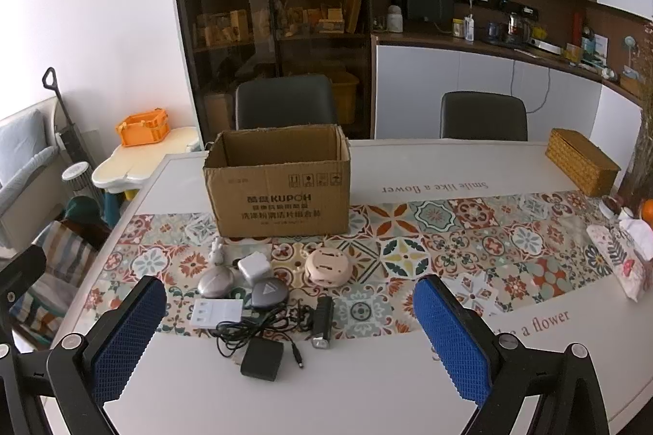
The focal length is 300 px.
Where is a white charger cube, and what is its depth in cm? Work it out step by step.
Position in the image: (254, 267)
Opposite edges: (243, 275), (268, 260)
Apparent size = √((268 - 243)² + (275 - 260)²) = 29 px
Actual size ≈ 4.5 cm
Depth = focal length · actual size / apparent size = 300 · 4.5 / 29 = 46.6 cm
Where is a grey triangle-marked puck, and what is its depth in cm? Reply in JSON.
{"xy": [268, 293], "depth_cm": 40.2}
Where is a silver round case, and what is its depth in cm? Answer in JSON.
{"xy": [215, 282], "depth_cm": 42.3}
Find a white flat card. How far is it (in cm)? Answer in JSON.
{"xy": [218, 312], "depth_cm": 39.0}
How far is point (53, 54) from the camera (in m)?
1.433
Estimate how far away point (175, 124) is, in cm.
174.1
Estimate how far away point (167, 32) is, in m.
1.431
